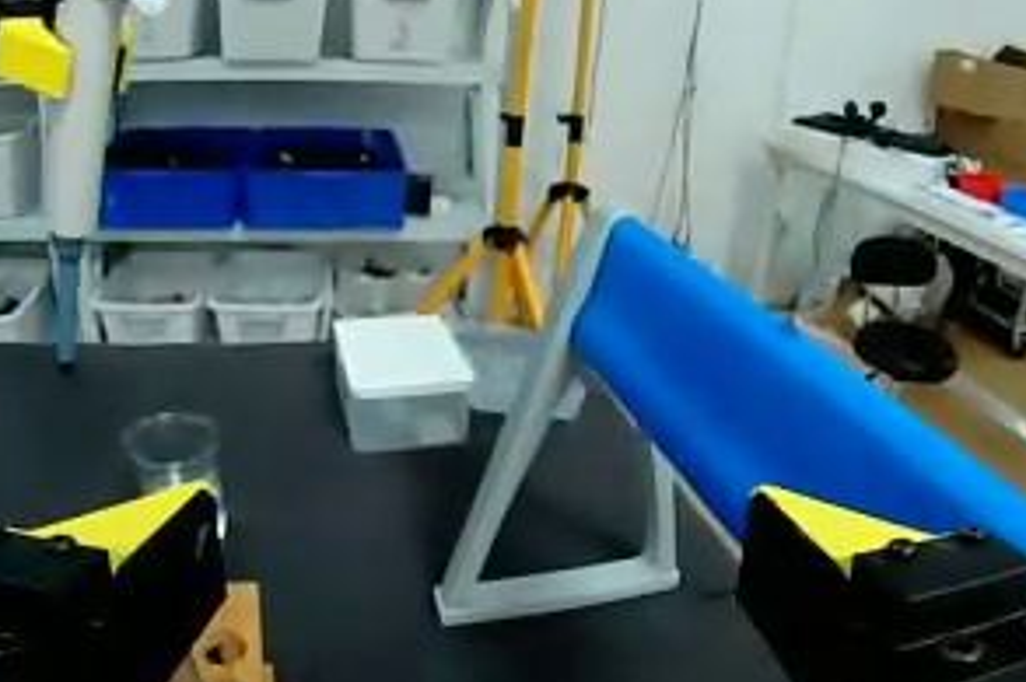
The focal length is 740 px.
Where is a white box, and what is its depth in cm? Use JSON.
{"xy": [397, 365], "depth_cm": 61.4}
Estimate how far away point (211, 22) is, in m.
1.746
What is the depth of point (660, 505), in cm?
43.3
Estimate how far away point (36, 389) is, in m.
0.616
